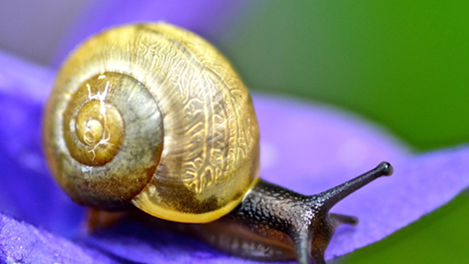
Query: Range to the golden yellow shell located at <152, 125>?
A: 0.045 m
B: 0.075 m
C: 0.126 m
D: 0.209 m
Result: B
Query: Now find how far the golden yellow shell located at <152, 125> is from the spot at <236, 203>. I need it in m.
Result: 0.008 m
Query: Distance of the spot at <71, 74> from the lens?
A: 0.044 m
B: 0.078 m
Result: B
